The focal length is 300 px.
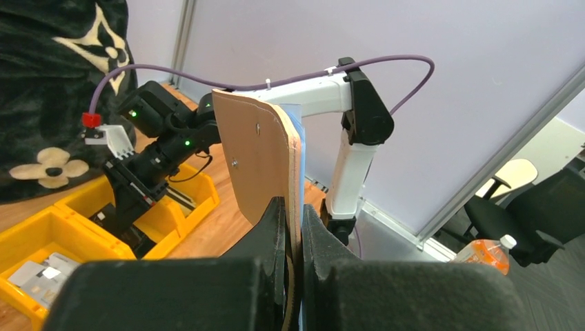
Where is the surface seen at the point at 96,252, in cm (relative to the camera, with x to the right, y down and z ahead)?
(-31.7, 13.3, 46.5)

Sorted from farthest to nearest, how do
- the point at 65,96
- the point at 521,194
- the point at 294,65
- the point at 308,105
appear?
the point at 521,194 > the point at 294,65 > the point at 65,96 > the point at 308,105

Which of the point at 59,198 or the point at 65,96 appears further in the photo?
the point at 59,198

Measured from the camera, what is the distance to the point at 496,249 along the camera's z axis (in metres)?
0.750

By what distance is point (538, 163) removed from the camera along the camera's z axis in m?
3.297

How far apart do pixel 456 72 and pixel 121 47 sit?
74.3 centimetres

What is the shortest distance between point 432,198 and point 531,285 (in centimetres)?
241.0

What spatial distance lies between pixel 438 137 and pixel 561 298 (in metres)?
2.792

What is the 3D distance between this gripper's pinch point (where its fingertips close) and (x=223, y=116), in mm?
88

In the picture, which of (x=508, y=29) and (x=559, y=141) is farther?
(x=559, y=141)

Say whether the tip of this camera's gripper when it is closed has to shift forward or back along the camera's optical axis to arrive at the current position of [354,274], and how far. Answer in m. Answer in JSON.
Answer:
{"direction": "back", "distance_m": 0.115}

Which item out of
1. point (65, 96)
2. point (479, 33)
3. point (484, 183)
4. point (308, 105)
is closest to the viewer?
point (308, 105)

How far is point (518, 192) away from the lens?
234.9 centimetres

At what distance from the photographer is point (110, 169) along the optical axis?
45.5 centimetres

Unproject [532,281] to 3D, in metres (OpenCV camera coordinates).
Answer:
(2.014, 0.967, 2.528)

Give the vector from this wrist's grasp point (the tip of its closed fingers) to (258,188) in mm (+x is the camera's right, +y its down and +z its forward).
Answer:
(-22, -7, 25)

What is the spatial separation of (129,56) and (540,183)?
2756mm

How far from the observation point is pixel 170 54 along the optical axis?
1022 millimetres

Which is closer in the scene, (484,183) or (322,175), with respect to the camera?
(484,183)

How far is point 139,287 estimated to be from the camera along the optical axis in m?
0.032

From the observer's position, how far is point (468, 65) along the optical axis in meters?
0.714

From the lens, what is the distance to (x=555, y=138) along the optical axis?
10.339ft

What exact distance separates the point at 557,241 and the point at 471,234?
689 millimetres

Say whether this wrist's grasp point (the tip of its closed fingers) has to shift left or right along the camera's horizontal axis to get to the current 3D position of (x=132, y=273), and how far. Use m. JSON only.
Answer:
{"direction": "left", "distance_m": 0.018}

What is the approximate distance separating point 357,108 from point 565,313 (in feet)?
10.079

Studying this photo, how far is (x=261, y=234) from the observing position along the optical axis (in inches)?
3.77

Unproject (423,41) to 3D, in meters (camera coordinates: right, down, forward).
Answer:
(0.313, -0.315, 0.734)
